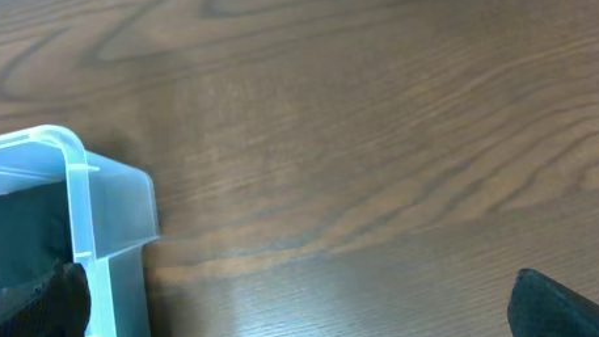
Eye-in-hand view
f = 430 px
The camera's distance to the surface at (307, 9) comes out to 39.8 centimeters.
The surface at (117, 223) is at a depth of 31.3 centimeters.
The estimated depth of the surface at (524, 144) from the camera is 36.1 centimeters.
The z-distance from the camera to the surface at (91, 22) is 43.0 centimeters.
Looking through the camera, the surface at (358, 283) is about 37.2 centimeters away.
Looking through the camera, the surface at (26, 244) is about 35.9 centimeters away.
